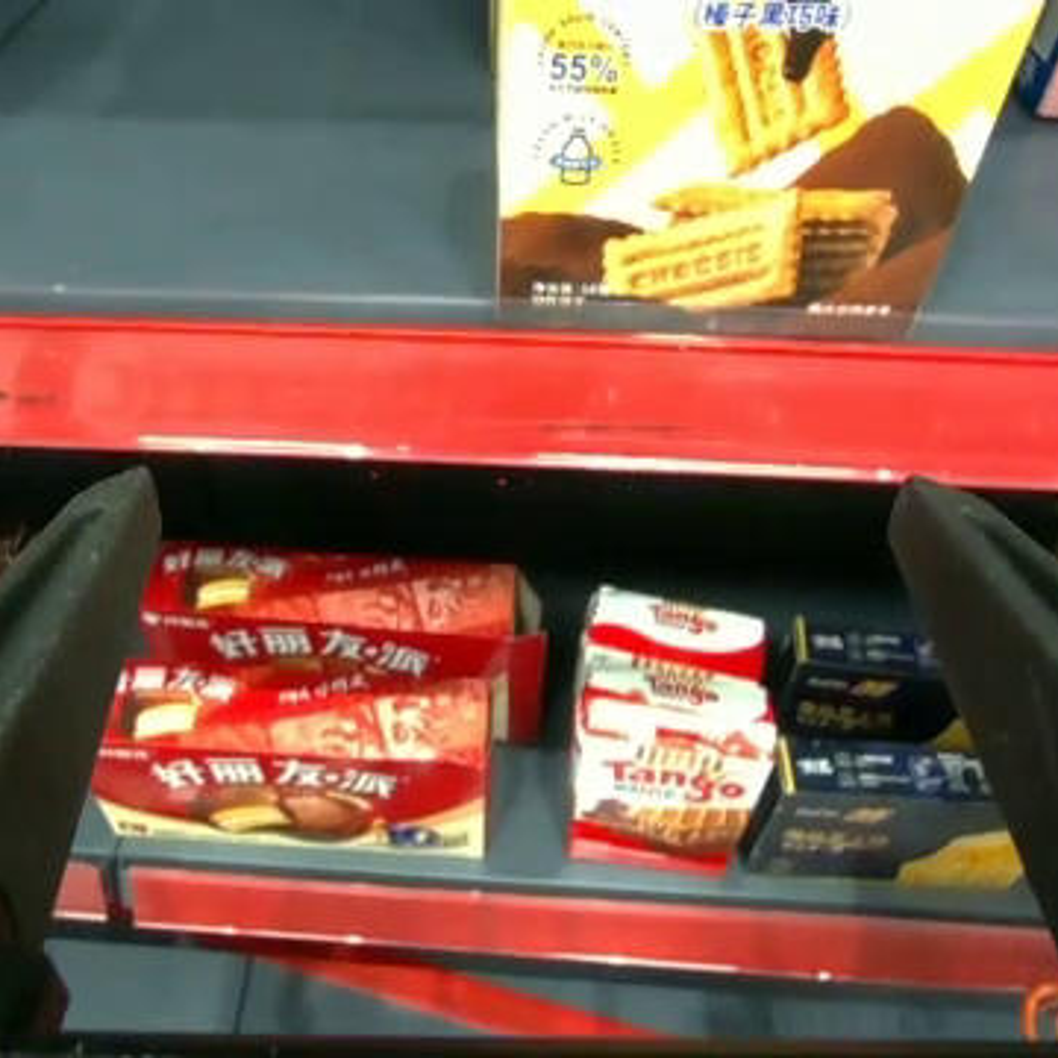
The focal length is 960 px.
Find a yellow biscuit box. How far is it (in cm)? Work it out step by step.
Pixel: (745, 136)
Edges: (501, 164), (977, 164)
Size in pixels = 977 - 501 = 476 px
Actual size ≈ 11.7 cm
Distance = focal length · actual size / size in pixels = 960 · 11.7 / 476 = 23.6 cm
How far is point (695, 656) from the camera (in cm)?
53.4
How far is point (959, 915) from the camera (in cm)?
55.7
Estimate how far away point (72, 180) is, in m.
0.342
